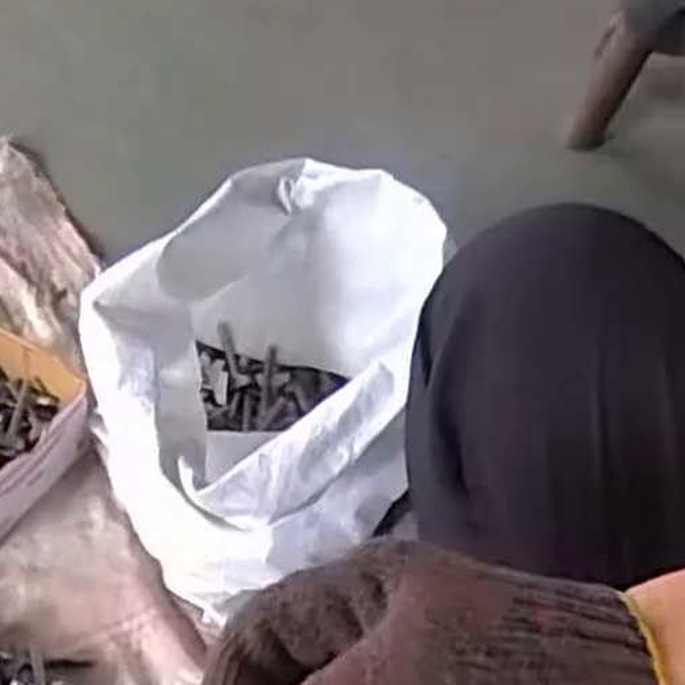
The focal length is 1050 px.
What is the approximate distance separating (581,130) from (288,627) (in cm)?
100.4

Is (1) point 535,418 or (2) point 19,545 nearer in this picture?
(1) point 535,418

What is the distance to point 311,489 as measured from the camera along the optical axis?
24.21 inches

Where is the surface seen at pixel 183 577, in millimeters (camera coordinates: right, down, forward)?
(-118, 174, 765)

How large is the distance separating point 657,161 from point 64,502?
792mm

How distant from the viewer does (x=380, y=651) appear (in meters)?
0.280

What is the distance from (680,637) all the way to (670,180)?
1021 mm

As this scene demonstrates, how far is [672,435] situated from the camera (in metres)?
0.466

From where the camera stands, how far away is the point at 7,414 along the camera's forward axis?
32.48 inches

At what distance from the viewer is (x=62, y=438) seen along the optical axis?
0.797m

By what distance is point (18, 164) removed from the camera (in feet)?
3.551

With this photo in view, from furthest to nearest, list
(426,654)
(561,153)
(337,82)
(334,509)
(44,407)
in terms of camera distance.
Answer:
(337,82)
(561,153)
(44,407)
(334,509)
(426,654)

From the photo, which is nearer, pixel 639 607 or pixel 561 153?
pixel 639 607

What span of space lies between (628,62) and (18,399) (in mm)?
744

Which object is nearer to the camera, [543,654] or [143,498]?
[543,654]

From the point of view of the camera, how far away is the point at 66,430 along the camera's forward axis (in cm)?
79.9

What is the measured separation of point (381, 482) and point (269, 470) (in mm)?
147

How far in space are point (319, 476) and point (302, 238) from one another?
237mm

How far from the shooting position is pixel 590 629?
0.944 feet

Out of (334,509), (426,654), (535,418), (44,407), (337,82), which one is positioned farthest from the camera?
(337,82)

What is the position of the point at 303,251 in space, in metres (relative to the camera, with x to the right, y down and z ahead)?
(-0.030, -0.068, 0.792)

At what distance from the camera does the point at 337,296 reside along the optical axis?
77.5 centimetres

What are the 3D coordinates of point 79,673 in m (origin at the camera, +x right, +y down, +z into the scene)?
(-0.186, 0.234, 0.724)
